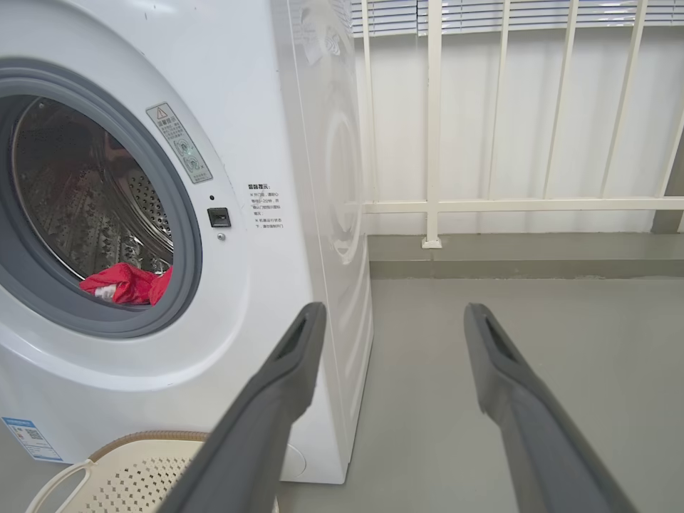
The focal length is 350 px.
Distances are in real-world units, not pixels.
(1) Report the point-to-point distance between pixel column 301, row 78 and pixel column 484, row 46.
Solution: About 1.074 metres apart.
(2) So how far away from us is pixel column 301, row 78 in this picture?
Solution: 0.374 metres.
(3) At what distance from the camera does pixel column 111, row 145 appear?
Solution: It's 0.803 metres away.
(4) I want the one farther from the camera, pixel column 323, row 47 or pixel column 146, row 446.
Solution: I'd go with pixel column 146, row 446.
